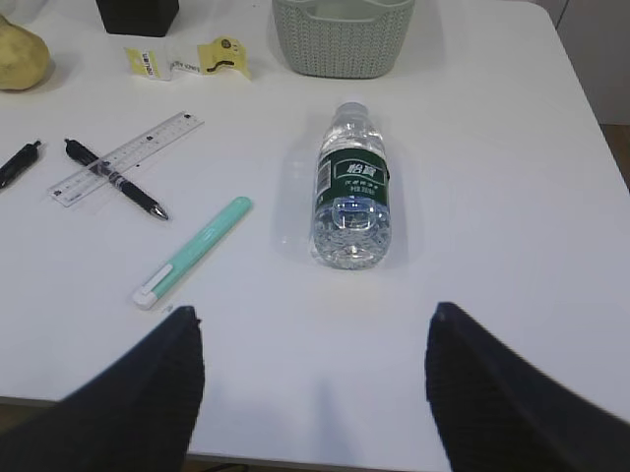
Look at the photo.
The estimated depth of the bottle seen at 353,188 from the camera is 37 centimetres.
Judging by eye, the surface at 454,282 is 39 centimetres from the camera.
For the surface at 527,427 versus the surface at 365,205, the deeper object is the surface at 365,205.
The straight-line distance between the surface at 527,427 and the bottle seen at 353,188 is 30 centimetres.
In this image, the surface at 107,88 is behind the surface at 6,283 by roughly 15 centimetres.
The camera is separated from the surface at 603,300 by 38 centimetres.
The surface at 603,300 lies at a distance from the surface at 365,205 of about 20 centimetres.
The z-distance from the camera to the surface at 465,348 is 9 centimetres.
